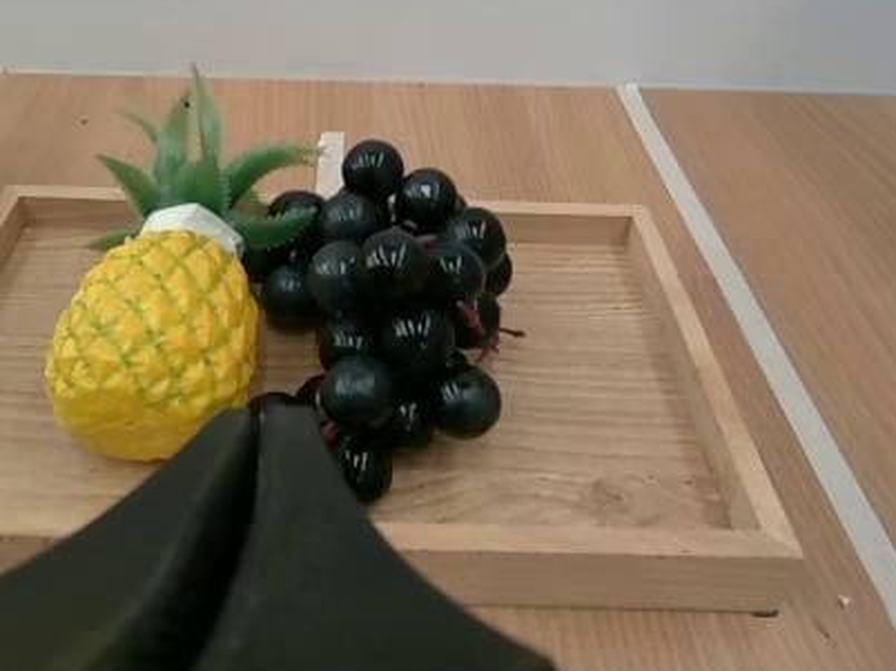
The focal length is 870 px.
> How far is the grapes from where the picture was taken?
0.240m
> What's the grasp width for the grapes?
0.020m
